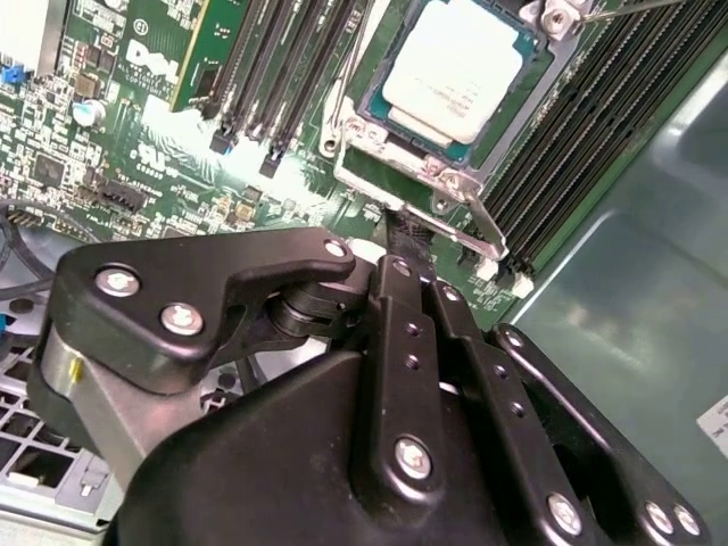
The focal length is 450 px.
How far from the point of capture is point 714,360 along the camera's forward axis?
13.3 cm

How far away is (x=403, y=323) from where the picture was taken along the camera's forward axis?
0.09 meters

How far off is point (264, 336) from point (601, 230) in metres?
0.16

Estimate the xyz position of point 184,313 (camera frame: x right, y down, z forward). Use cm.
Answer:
(-2.8, 0.7, 7.2)

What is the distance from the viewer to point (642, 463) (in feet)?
0.30

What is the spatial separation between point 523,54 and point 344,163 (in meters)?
0.08

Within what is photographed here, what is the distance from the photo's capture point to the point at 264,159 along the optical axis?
0.19 metres

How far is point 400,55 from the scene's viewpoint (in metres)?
0.17

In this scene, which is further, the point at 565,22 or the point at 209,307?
the point at 565,22

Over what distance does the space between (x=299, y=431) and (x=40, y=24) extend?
0.586ft

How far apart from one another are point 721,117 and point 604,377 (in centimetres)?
10.9

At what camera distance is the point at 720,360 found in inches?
5.20

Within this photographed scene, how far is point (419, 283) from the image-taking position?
122mm

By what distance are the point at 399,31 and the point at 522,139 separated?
2.66 inches

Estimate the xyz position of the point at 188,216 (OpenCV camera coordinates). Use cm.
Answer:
(-7.9, -2.5, 20.5)

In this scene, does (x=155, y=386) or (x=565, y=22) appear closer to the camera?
(x=155, y=386)

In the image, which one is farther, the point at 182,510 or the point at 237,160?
the point at 237,160

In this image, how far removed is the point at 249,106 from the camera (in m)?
0.18

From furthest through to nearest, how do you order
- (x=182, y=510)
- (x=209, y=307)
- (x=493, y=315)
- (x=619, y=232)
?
(x=493, y=315), (x=619, y=232), (x=209, y=307), (x=182, y=510)

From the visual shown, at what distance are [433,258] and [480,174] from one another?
0.05m

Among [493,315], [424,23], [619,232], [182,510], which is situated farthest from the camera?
[493,315]

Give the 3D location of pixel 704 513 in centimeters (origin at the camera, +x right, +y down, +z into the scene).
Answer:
(9.2, 6.5, 12.0)

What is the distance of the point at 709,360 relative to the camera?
0.14 m
